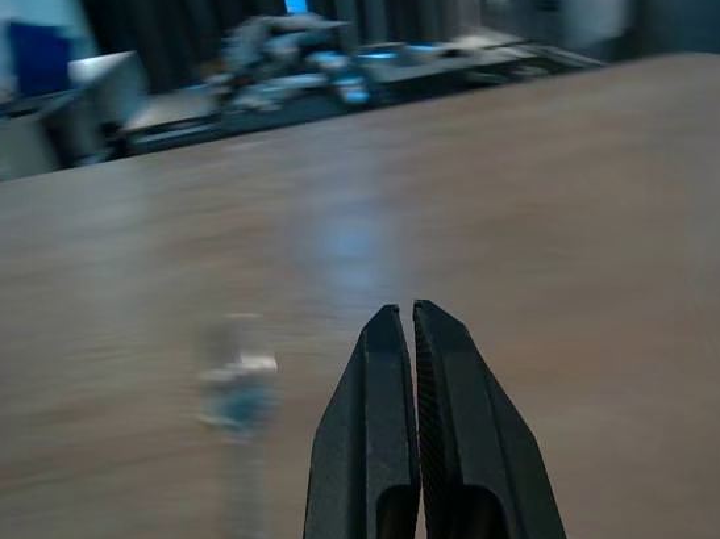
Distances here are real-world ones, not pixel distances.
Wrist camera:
Q1. Could you work out the distance between pixel (432, 406) and pixel (369, 364)? Round it. Reply in plain English.
A1. ~1 cm

Q2. In terms of distance from the camera, by what margin does pixel (391, 325) exceed pixel (541, 517)? Round it. Reply in plain English.
A2. 3 cm, approximately.

Q3. How far does the camera sit from pixel (495, 391)? Round it. Reply in plain English.
A3. Its depth is about 8 cm.

Q4. How far from the camera would you say pixel (448, 491) is? Round it. Reply in plain English.
A4. The depth is 7 cm.

